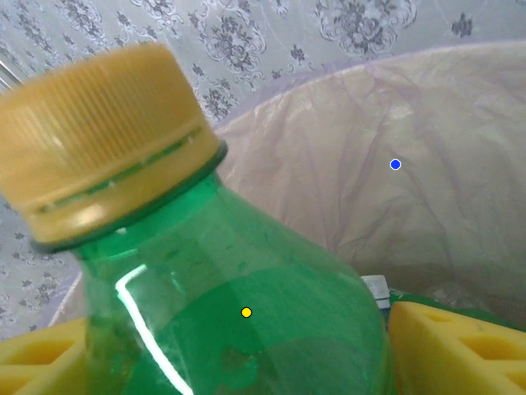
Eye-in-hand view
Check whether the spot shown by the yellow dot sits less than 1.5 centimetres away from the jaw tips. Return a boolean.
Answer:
false
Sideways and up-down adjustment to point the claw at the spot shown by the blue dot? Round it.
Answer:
8 centimetres to the right, 0 centimetres up
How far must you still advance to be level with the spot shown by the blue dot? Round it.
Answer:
13 centimetres
